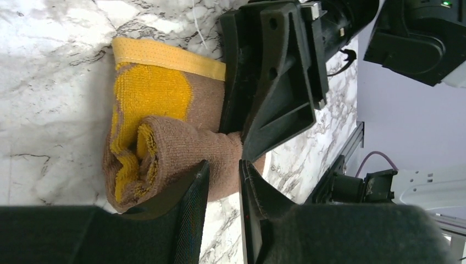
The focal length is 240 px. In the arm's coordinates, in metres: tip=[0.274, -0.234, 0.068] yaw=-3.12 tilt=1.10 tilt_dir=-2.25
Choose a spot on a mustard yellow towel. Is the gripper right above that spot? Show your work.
Mustard yellow towel: pixel (164, 137)
Where the gripper would land: (166, 152)
Gap right in the picture: about -0.031 m
Gap up in the picture: about 0.020 m
Picture right, in the arm's axes = (cos(yaw), sin(yaw)) = (cos(-3.12), sin(-3.12)) = (-1.000, -0.022)
Picture up, in the arm's axes = (-sin(yaw), cos(yaw)) = (0.022, -1.000)
Move = gap right * picture right + gap up * picture up = -0.031 * (-1.000, -0.022) + 0.020 * (0.022, -1.000) = (0.031, -0.019) m
Target = tip + move = (0.274, -0.234) + (0.031, -0.019) = (0.305, -0.253) m
Length of the move = sqrt(0.031^2 + (-0.019)^2) = 0.036 m
Lined up (within 0.02 m)? 0.036 >= 0.02, so no
